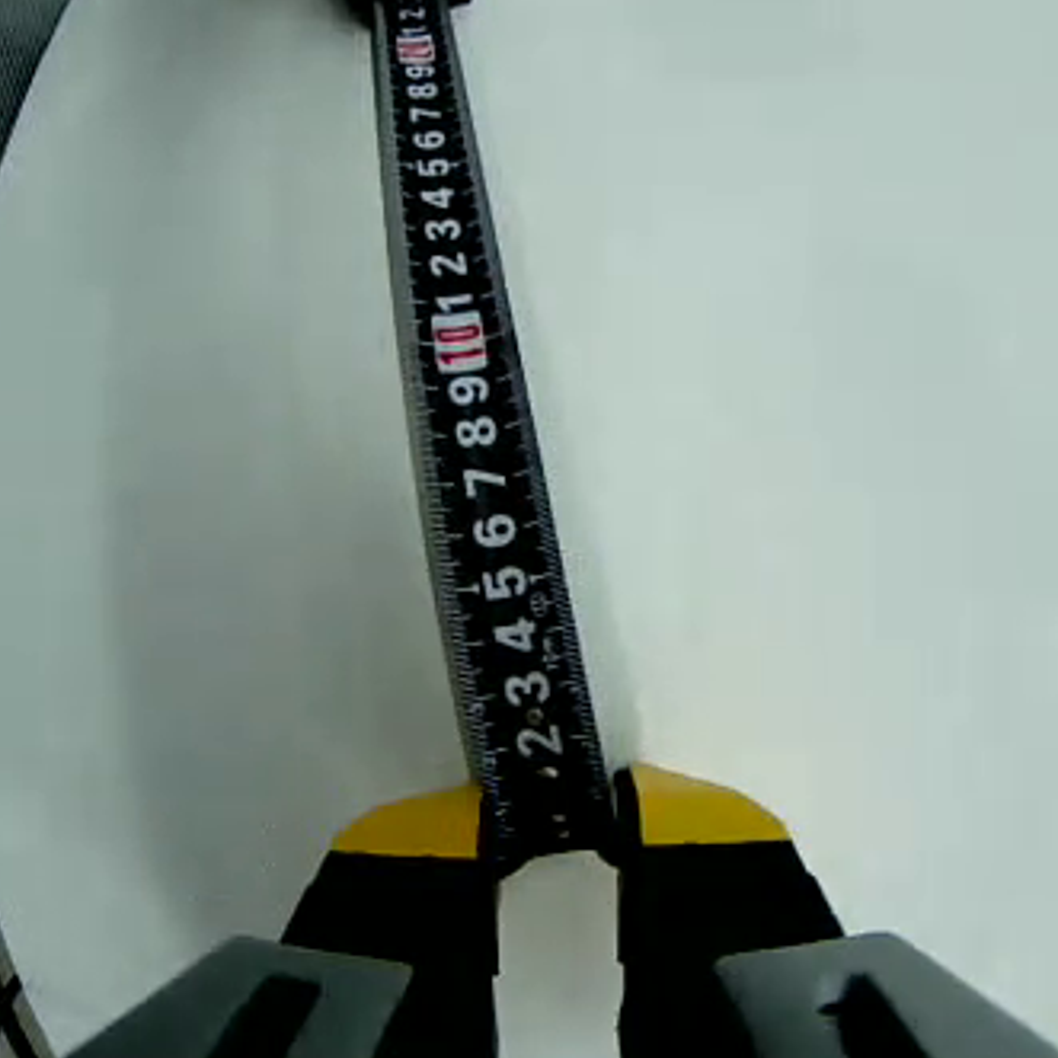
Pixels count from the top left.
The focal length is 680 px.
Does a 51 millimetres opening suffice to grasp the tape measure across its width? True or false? True
